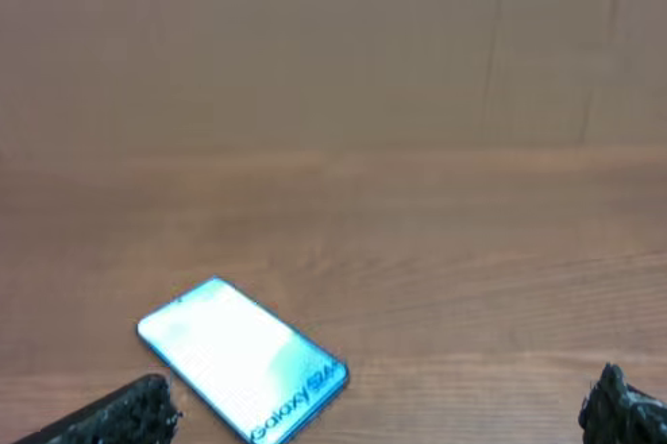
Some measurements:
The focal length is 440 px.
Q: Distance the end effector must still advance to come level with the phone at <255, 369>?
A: 0.153 m forward.
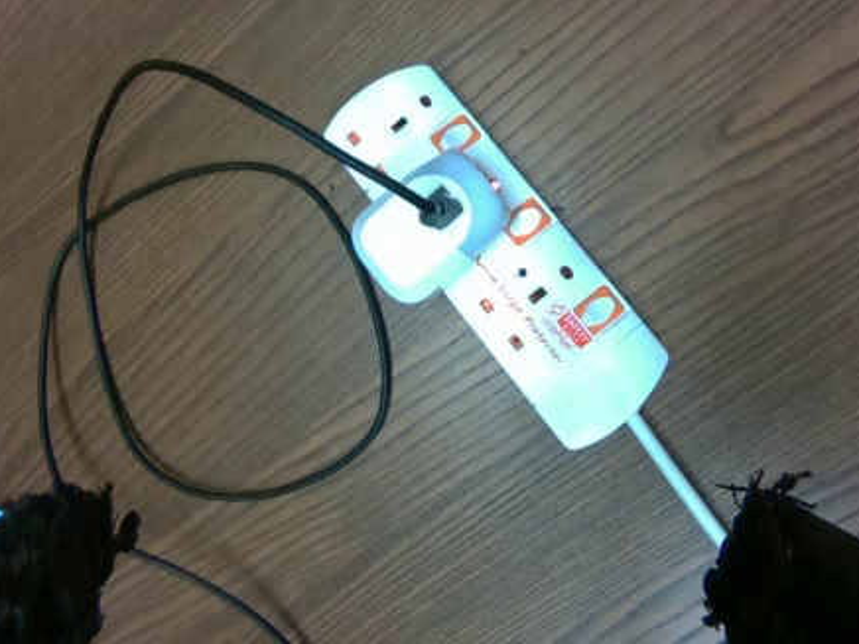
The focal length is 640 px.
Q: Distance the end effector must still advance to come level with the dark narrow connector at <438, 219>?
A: 0.184 m forward.
